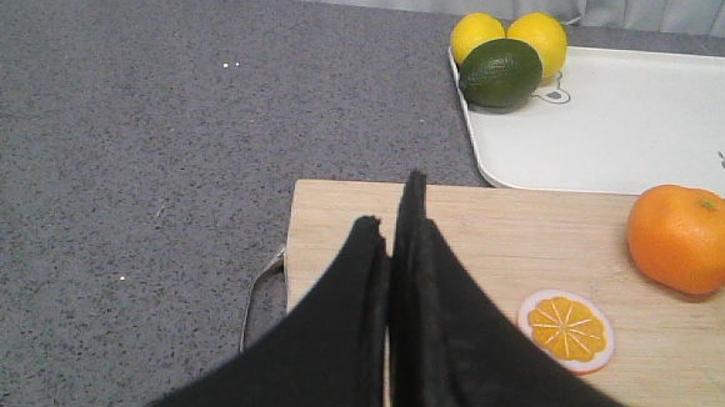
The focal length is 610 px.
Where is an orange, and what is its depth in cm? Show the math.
Pixel: (688, 236)
Opposite edges: (663, 284), (710, 191)
Span in pixels = √((710 − 663)² + (284 − 191)²) = 104 px
Actual span ≈ 7.0 cm
Distance from the camera = focal length × actual span / span in pixels = 610 × 7.0 / 104 = 41.1 cm
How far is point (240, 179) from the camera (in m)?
0.478
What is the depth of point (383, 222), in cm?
43.1
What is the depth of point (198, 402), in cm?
5.9
